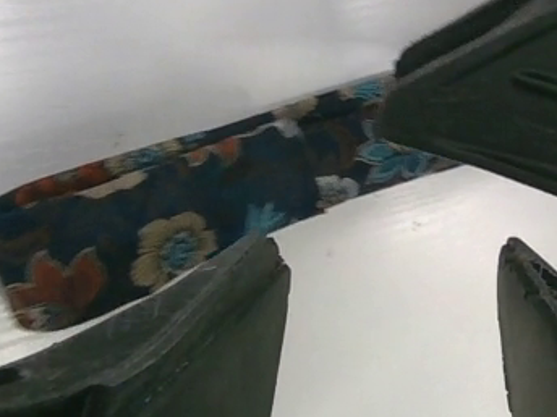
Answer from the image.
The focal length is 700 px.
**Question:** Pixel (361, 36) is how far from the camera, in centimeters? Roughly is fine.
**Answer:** 27

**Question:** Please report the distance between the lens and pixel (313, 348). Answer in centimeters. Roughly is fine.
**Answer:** 28

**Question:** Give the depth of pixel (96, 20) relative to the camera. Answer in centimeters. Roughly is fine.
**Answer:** 22

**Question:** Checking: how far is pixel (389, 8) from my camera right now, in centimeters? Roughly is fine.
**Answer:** 27

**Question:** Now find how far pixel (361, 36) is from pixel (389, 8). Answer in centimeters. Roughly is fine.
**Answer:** 2

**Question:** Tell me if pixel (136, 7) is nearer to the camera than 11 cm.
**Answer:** nope

